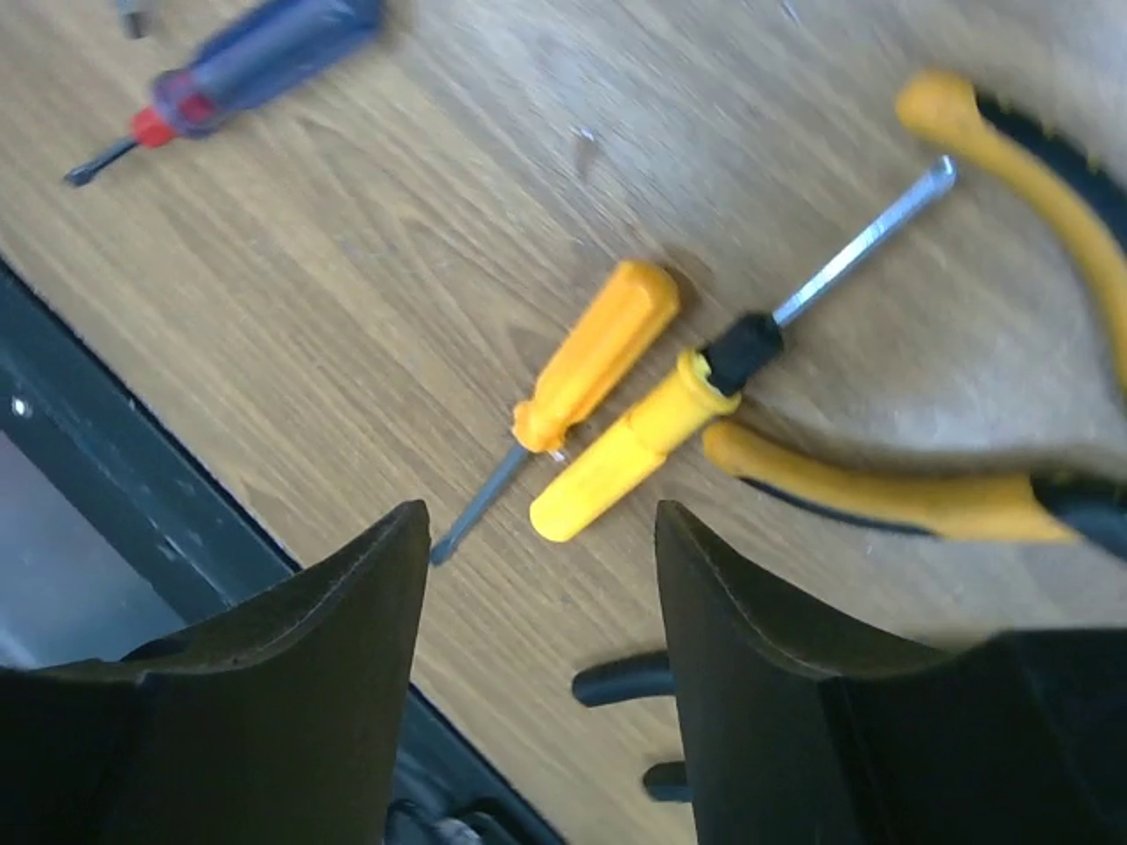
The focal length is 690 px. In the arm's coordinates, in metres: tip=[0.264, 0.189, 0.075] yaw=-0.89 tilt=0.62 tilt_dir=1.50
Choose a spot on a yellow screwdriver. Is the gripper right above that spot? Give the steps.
Yellow screwdriver: pixel (636, 303)
Going straight down, the gripper lands at: (621, 432)
Error right in the picture: about 0.004 m
Error up in the picture: about 0.035 m
Picture right, in the arm's axes = (cos(yaw), sin(yaw)) = (cos(-0.89), sin(-0.89)) = (0.629, -0.777)
Picture up, in the arm's axes = (-sin(yaw), cos(yaw)) = (0.777, 0.629)
Move = error right * picture right + error up * picture up = 0.004 * (0.629, -0.777) + 0.035 * (0.777, 0.629) = (0.030, 0.019) m
Goal = tip + move = (0.264, 0.189) + (0.030, 0.019) = (0.294, 0.208) m
Length of the move = sqrt(0.030^2 + 0.019^2) = 0.036 m
Lined up (within 0.02 m)? 0.036 >= 0.02, so no
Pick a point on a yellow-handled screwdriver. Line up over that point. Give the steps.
Yellow-handled screwdriver: pixel (701, 388)
Going straight down, the gripper lands at: (621, 432)
Error right in the picture: about 0.021 m
Error up in the picture: about 0.016 m
Picture right, in the arm's axes = (cos(yaw), sin(yaw)) = (cos(-0.89), sin(-0.89)) = (0.629, -0.777)
Picture up, in the arm's axes = (-sin(yaw), cos(yaw)) = (0.777, 0.629)
Move = error right * picture right + error up * picture up = 0.021 * (0.629, -0.777) + 0.016 * (0.777, 0.629) = (0.026, -0.006) m
Goal = tip + move = (0.264, 0.189) + (0.026, -0.006) = (0.290, 0.183) m
Length of the move = sqrt(0.026^2 + (-0.006)^2) = 0.027 m
Lined up before the move (within 0.02 m)? 0.027 >= 0.02, so no
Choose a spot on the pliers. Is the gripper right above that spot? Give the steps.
Pliers: pixel (1059, 506)
Going straight down, the gripper lands at: (621, 432)
Error right in the picture: about 0.099 m
Error up in the picture: about 0.003 m
Picture right, in the arm's axes = (cos(yaw), sin(yaw)) = (cos(-0.89), sin(-0.89)) = (0.629, -0.777)
Picture up, in the arm's axes = (-sin(yaw), cos(yaw)) = (0.777, 0.629)
Move = error right * picture right + error up * picture up = 0.099 * (0.629, -0.777) + 0.003 * (0.777, 0.629) = (0.065, -0.075) m
Goal = tip + move = (0.264, 0.189) + (0.065, -0.075) = (0.329, 0.114) m
Length of the move = sqrt(0.065^2 + (-0.075)^2) = 0.099 m
Lined up (within 0.02 m)? 0.099 >= 0.02, so no
